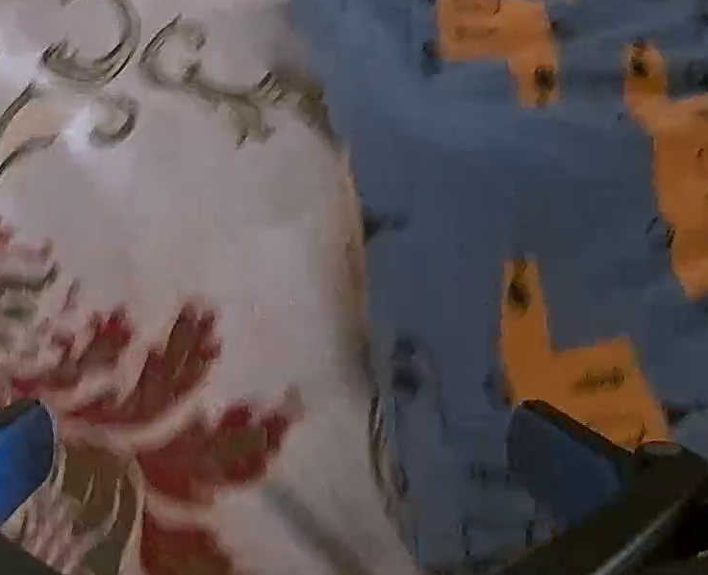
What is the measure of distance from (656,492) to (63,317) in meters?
0.185

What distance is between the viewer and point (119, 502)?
6.99 inches

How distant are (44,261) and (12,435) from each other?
129 millimetres

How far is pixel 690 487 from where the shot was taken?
3.29 inches

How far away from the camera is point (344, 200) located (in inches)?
9.03

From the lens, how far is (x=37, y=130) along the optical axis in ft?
0.802

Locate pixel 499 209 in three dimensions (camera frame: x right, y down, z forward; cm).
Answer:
(4.2, -2.2, 20.2)

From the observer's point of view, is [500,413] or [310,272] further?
[310,272]

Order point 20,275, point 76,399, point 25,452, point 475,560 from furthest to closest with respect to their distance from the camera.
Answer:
point 20,275 > point 76,399 > point 475,560 > point 25,452

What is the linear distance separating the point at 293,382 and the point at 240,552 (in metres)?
0.051

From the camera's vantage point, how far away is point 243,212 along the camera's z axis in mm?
230

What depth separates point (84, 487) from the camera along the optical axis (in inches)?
7.07

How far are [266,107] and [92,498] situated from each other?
0.149 meters

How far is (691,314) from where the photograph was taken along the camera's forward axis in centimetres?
19.1

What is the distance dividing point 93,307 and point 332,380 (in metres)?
0.080

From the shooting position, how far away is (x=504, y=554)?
172 mm

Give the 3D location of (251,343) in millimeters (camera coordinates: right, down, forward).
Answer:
(-30, 17, 206)

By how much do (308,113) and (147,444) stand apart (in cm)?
12.9

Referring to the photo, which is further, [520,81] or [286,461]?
[520,81]

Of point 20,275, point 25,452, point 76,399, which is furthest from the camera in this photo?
point 20,275

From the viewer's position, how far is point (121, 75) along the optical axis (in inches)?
10.42

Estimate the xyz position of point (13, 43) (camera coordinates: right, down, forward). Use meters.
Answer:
(-0.146, -0.105, 0.270)

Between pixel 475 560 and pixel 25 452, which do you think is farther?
pixel 475 560
